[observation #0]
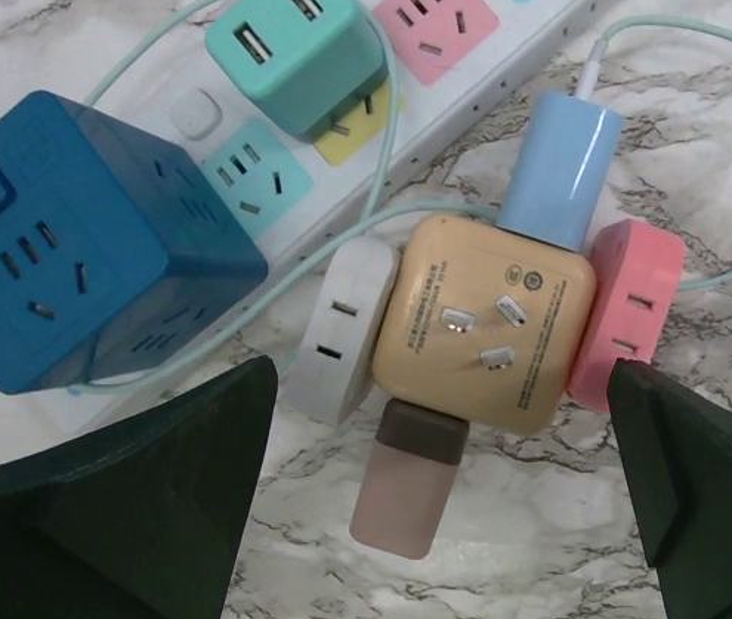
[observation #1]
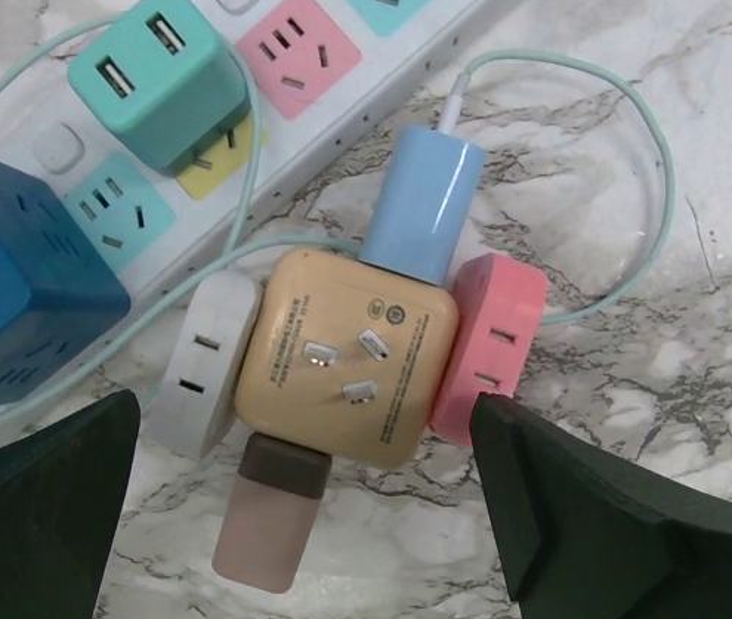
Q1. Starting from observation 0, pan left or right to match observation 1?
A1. right

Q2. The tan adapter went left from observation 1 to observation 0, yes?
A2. no

